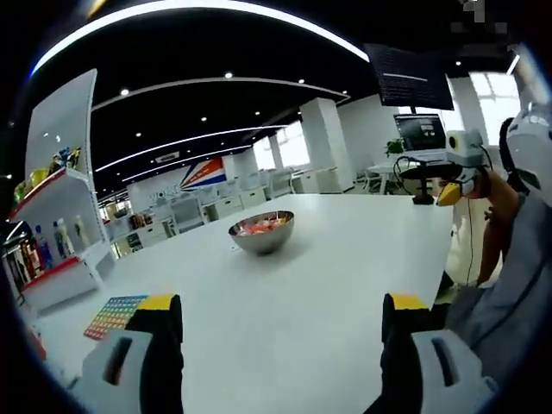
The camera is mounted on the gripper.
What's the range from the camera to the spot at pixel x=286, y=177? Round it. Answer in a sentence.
The image puts the spot at pixel x=286, y=177 at a depth of 3.1 meters.
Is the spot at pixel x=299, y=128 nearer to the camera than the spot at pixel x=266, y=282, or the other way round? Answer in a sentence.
In the depth comparison of the spot at pixel x=266, y=282 and the spot at pixel x=299, y=128, the closer one is the spot at pixel x=266, y=282.
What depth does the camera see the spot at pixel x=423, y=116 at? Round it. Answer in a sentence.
The distance between the lens and the spot at pixel x=423, y=116 is 0.7 meters.
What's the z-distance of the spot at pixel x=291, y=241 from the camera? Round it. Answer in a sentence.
The distance from the camera to the spot at pixel x=291, y=241 is 0.6 meters.
